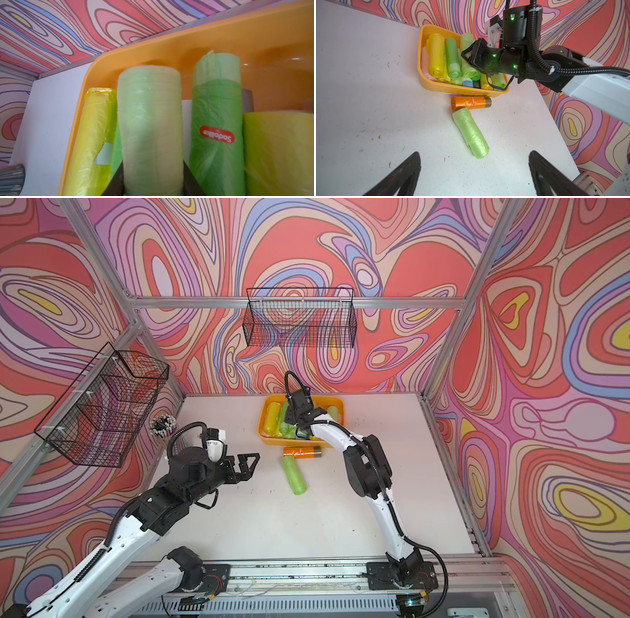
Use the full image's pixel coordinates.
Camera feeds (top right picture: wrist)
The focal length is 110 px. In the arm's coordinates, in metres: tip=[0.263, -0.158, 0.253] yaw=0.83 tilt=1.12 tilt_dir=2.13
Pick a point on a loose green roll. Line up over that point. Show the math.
Loose green roll: at (470, 134)
Where the gripper would land: (426, 168)
Gap right in the image: about 0.096 m
Gap up in the image: about 0.079 m
Image right, in the arm's axes = (cos(yaw), sin(yaw)) = (cos(0.83), sin(0.83)) = (0.675, 0.738)
Image up, in the arm's axes = (-sin(yaw), cos(yaw)) = (-0.738, 0.675)
Move = gap right * image right + gap up * image up = 0.096 * (0.675, 0.738) + 0.079 * (-0.738, 0.675) = (0.006, 0.124) m
New position = tip + move = (0.263, -0.158) + (0.006, 0.124) = (0.269, -0.034) m
Length of the move = sqrt(0.006^2 + 0.124^2) = 0.124 m
Lined up to begin with (within 0.02 m)? 0.124 >= 0.02, so no
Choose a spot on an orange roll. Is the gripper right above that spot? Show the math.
Orange roll: at (469, 102)
Where the gripper would land: (426, 168)
Gap right in the image: about 0.089 m
Gap up in the image: about 0.176 m
Image right, in the arm's axes = (cos(yaw), sin(yaw)) = (cos(0.83), sin(0.83)) = (0.675, 0.738)
Image up, in the arm's axes = (-sin(yaw), cos(yaw)) = (-0.738, 0.675)
Move = gap right * image right + gap up * image up = 0.089 * (0.675, 0.738) + 0.176 * (-0.738, 0.675) = (-0.070, 0.184) m
New position = tip + move = (0.263, -0.158) + (-0.070, 0.184) = (0.193, 0.026) m
Length of the move = sqrt((-0.070)^2 + 0.184^2) = 0.197 m
Lined up (within 0.02 m)? 0.197 >= 0.02, so no
